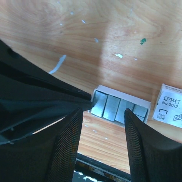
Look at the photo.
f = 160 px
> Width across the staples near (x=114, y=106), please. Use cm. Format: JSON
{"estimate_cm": 1.2}
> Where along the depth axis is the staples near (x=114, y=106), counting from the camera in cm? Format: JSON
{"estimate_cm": 15.9}
